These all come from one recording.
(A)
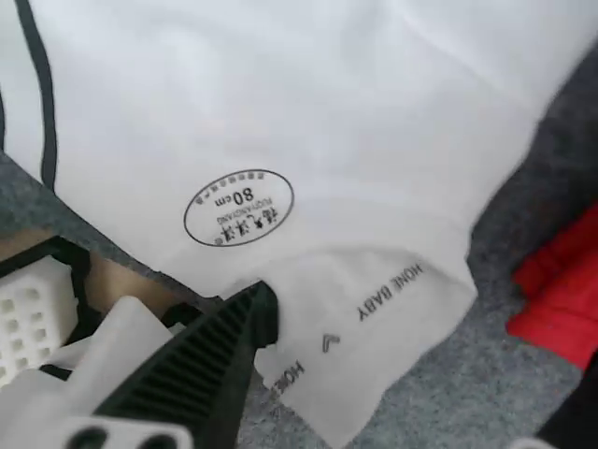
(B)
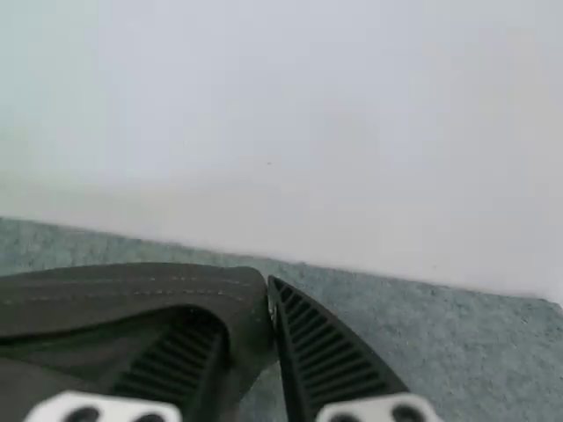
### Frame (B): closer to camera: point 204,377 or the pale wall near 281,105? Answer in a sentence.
Point 204,377 is the nearer one.

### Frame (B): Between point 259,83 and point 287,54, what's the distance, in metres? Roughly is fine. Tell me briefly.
About 0.03 m apart.

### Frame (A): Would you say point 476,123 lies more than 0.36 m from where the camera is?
No

